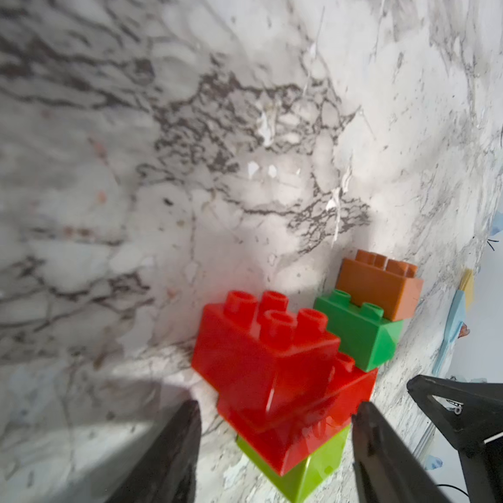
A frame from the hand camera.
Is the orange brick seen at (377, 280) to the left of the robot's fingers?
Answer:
No.
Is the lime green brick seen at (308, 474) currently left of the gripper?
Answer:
No.
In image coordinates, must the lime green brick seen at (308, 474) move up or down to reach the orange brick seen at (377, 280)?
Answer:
up
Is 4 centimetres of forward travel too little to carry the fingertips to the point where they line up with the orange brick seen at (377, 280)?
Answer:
Yes.
